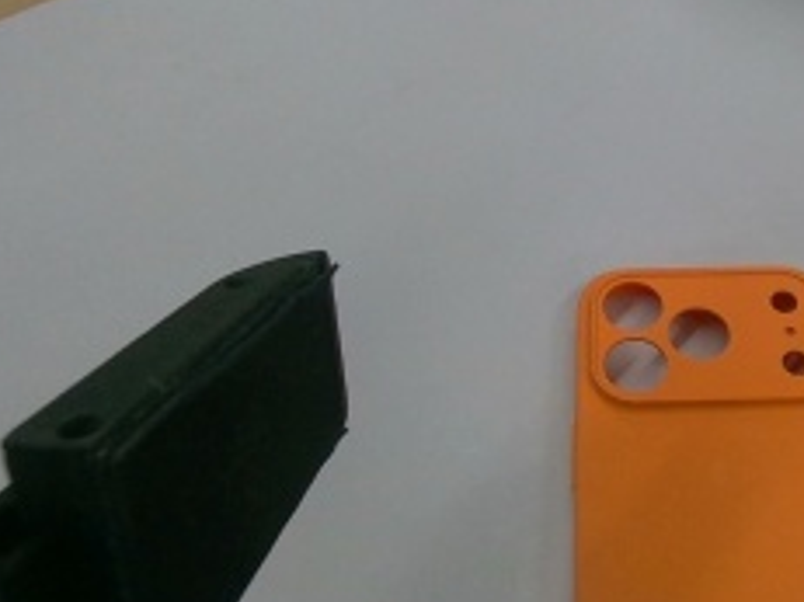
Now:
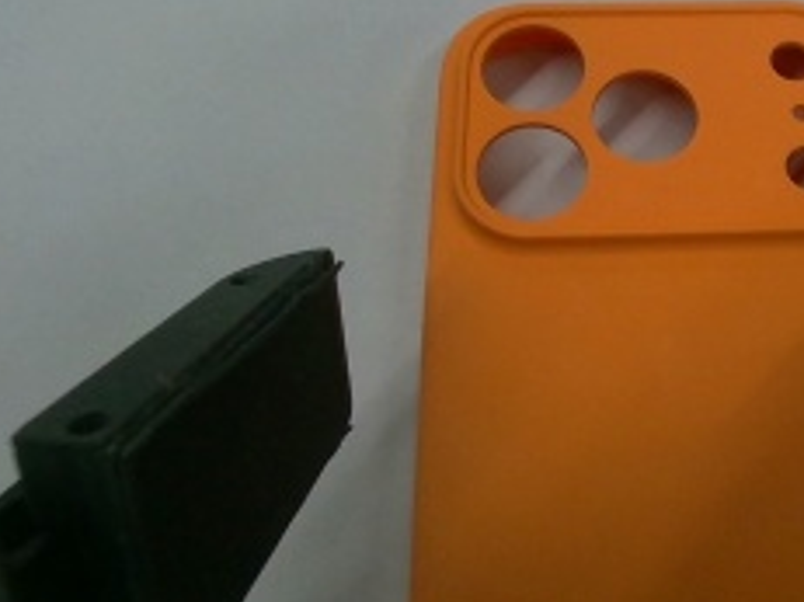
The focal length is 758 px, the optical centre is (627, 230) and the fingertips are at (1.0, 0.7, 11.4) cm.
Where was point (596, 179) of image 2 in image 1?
[672, 368]
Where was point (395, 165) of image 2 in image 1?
[547, 362]
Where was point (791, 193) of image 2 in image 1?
[786, 377]
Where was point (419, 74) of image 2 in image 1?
[560, 309]
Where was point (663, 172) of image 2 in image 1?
[710, 364]
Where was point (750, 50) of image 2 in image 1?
[758, 295]
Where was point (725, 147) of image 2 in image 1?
[746, 351]
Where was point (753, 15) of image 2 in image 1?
[759, 275]
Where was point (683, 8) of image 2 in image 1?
[718, 271]
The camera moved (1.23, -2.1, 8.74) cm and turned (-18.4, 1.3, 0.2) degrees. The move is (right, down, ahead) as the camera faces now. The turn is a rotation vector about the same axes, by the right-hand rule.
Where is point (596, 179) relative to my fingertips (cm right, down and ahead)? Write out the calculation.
Same point in image 1: (672, 368)
Lens distortion: small
Without the rotation = (672, 368) rotated by (18.4, -1.3, -0.2) degrees = (654, 122)
Parallax in x = 654 - 596 = 58 px
Pixels from centre = 654 - 627 = 27 px
Depth = (focal length × move right - pixels from centre × move ahead) / parallax = (758 × 1.23 - 27 × 8.74) / 58 = (932.34 - 235.98) / 58 = 696.36 / 58 = 12.0 cm
Right of the camera = (x - centre x) × depth / focal length = (596 - 627) × 12.0 / 758 = -0.5 cm
Down from the camera = (y - centre y) × depth / focal length = (179 - 230) × 12.0 / 758 = -0.8 cm
From the fingertips = (right, down, depth) - fingertips = (-0.5, -0.8, 12.0) - (1.0, 0.7, 11.4) = (-1.5, -1.5, 0.6) cm
Between the fingers? maybe
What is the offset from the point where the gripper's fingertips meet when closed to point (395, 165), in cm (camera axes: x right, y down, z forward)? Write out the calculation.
Same point in image 1: (547, 362)
Lens distortion: small
Without the rotation = (547, 362) rotated by (18.4, -1.3, -0.2) degrees = (530, 117)
Parallax in x = 530 - 395 = 135 px
Pixels from centre = 530 - 627 = -97 px
Depth = (focal length × move right - pixels from centre × move ahead) / parallax = (758 × 1.23 - (-97) × 8.74) / 135 = (932.34 - (-847.78)) / 135 = 1780.12 / 135 = 13.2 cm
Right of the camera = (x - centre x) × depth / focal length = (395 - 627) × 13.2 / 758 = -4.0 cm
Down from the camera = (y - centre y) × depth / focal length = (165 - 230) × 13.2 / 758 = -1.1 cm
From the fingertips = (right, down, depth) - fingertips = (-4.0, -1.1, 13.2) - (1.0, 0.7, 11.4) = (-5.0, -1.8, 1.8) cm
Between the fingers? no
